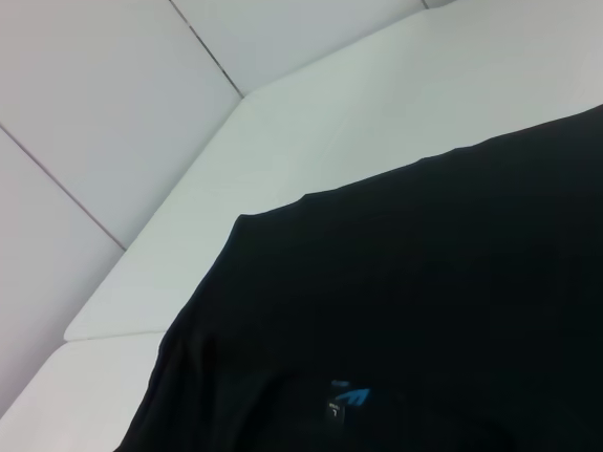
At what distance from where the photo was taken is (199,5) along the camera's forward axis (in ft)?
3.594

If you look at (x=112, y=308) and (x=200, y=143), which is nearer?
(x=112, y=308)

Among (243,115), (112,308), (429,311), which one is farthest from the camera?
(243,115)

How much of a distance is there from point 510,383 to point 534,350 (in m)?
0.025

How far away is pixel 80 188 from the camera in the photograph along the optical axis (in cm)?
97.2

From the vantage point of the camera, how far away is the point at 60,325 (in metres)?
0.932

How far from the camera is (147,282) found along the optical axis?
84.3 cm

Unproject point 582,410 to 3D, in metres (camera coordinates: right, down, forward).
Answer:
(0.146, 0.096, 0.336)

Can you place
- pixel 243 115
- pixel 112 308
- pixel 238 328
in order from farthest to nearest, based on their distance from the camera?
pixel 243 115 → pixel 112 308 → pixel 238 328

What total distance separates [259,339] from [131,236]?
1.743 ft

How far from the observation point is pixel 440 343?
1.413 ft

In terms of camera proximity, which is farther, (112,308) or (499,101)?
(112,308)

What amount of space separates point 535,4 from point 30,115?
69.5 cm

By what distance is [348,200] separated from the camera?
65.4 centimetres

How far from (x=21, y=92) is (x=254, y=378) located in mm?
622

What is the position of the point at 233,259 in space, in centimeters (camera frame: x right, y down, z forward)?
(-7.6, 3.8, 70.9)

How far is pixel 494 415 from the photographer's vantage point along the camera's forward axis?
366mm

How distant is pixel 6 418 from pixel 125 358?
202 mm

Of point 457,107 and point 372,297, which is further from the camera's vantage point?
point 457,107

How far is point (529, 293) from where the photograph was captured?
418mm

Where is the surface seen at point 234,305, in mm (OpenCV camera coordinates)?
(-67, 79, 631)

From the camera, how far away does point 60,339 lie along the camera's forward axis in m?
0.929

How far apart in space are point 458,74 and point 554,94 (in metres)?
0.167
